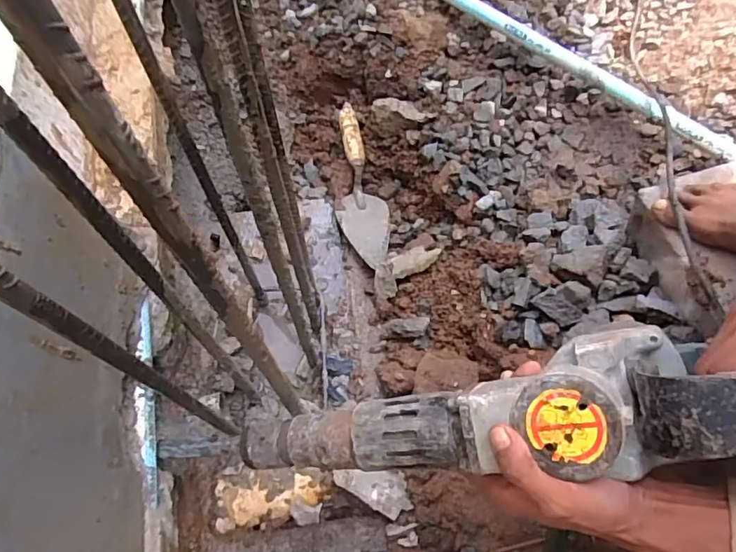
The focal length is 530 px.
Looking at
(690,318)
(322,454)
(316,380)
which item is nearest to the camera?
(322,454)

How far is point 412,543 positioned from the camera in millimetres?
554

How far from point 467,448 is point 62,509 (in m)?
0.28

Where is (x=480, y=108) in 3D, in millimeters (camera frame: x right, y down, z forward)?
(185, -274, 853)

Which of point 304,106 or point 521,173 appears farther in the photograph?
point 304,106

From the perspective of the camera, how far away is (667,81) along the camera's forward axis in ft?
2.65

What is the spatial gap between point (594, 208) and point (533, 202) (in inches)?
3.54

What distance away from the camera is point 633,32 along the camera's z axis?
848 millimetres

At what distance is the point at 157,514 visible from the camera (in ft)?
1.59

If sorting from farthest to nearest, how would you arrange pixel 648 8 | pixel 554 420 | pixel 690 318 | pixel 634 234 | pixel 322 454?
pixel 648 8 → pixel 634 234 → pixel 690 318 → pixel 322 454 → pixel 554 420

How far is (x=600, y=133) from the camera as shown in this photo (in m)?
0.82

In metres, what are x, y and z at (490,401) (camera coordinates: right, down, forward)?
(0.082, 0.083, 0.346)

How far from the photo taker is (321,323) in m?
0.81

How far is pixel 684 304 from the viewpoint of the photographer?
0.60 m

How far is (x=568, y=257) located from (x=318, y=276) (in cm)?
38.5

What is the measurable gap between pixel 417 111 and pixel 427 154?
0.243 feet

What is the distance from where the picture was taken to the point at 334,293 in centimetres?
84.5

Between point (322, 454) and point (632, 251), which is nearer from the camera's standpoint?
point (322, 454)

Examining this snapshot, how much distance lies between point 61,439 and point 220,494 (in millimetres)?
267

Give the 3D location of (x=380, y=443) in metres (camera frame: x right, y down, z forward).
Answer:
(0.010, 0.122, 0.384)

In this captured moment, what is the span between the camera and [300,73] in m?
0.97

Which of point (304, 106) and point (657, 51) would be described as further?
point (304, 106)

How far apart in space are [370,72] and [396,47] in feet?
0.21
